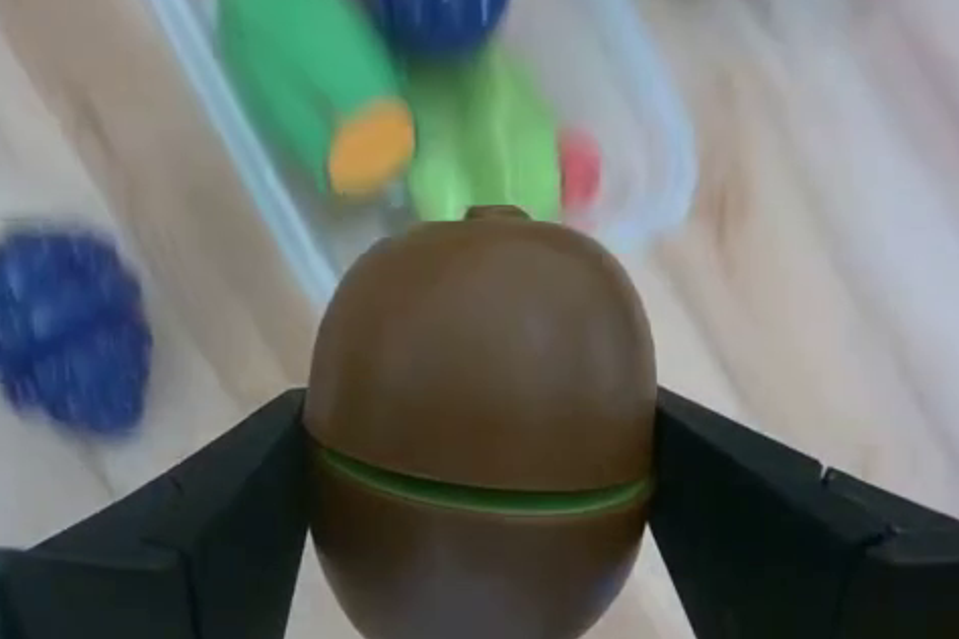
### What distance is the brown kiwi-like toy fruit from the camera at? Tell me briefly.
The depth is 7.9 cm.

### on the wrist cam picture how far up or down is the brown kiwi-like toy fruit from where the fingers aim
Tell me briefly.
A correction of 1.7 cm up.

